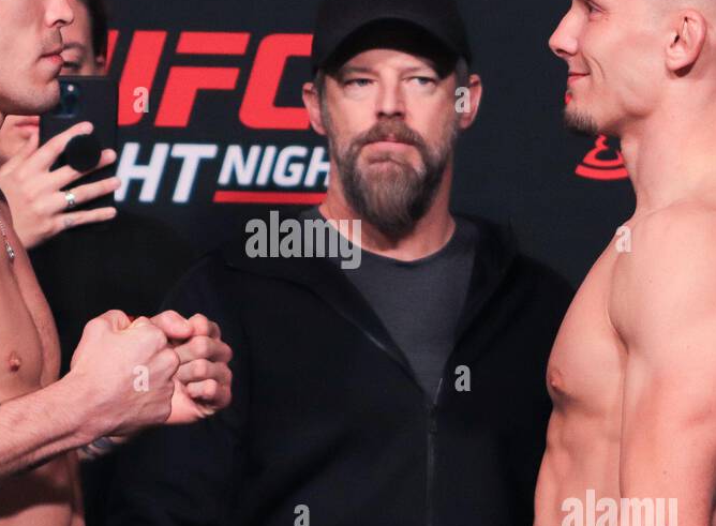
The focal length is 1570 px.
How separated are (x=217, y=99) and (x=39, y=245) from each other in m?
0.59

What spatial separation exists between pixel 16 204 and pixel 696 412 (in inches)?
53.7

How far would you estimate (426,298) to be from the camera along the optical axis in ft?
8.37

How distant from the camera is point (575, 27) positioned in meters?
2.28

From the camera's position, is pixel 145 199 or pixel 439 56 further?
pixel 145 199

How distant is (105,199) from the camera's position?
3.08 metres

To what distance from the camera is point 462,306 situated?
2.53 m

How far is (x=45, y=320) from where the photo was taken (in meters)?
2.24

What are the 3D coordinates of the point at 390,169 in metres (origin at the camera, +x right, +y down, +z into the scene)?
(0.05, -0.15, 2.54)

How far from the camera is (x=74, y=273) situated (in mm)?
2892

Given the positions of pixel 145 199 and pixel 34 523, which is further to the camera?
pixel 145 199

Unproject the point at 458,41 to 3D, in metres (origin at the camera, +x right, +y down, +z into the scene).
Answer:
(0.17, -0.37, 2.64)

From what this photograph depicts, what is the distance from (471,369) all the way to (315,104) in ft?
1.87

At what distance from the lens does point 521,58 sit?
3213mm

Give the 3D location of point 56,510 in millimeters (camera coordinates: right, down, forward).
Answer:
(-417, 343, 2151)

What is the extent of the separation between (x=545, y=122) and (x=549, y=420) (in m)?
0.95

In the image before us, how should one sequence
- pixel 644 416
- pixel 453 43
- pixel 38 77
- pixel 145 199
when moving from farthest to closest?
pixel 145 199 > pixel 453 43 > pixel 38 77 > pixel 644 416

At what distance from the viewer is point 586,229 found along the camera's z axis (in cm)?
319

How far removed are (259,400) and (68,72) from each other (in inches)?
32.3

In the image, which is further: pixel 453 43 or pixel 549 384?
pixel 453 43

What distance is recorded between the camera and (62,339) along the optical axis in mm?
2856

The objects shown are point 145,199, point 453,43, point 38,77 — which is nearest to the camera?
point 38,77

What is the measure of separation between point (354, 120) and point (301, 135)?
60 cm
